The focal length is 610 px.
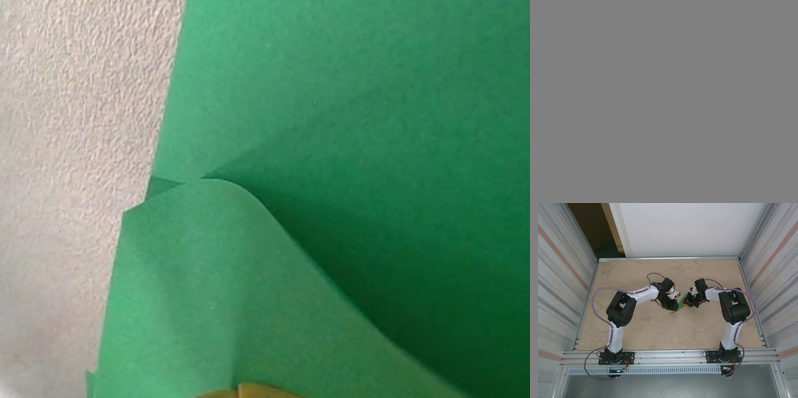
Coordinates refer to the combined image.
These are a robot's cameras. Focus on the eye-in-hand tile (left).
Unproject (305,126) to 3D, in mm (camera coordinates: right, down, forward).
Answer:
(4, -8, 66)

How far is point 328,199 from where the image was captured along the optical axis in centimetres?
6.8

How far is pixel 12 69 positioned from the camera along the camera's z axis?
0.10 m

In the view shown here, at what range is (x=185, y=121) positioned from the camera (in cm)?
7.8

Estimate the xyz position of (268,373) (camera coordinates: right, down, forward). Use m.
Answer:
(0.000, 0.024, 0.086)

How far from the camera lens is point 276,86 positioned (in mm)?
67

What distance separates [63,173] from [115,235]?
0.01 metres

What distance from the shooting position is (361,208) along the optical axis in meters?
0.07

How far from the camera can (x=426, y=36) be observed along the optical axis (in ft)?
0.18

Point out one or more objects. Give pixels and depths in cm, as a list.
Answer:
- paper (479, 89): 5.3 cm

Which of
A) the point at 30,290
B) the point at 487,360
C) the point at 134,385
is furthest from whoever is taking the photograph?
the point at 30,290

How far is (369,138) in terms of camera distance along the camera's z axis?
6.2cm

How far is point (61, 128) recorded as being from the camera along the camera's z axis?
0.10 m

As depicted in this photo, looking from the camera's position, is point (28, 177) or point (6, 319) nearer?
point (28, 177)

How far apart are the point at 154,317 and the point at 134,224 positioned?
0.02m

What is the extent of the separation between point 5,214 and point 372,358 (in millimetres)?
90

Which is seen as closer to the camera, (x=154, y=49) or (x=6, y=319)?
(x=154, y=49)
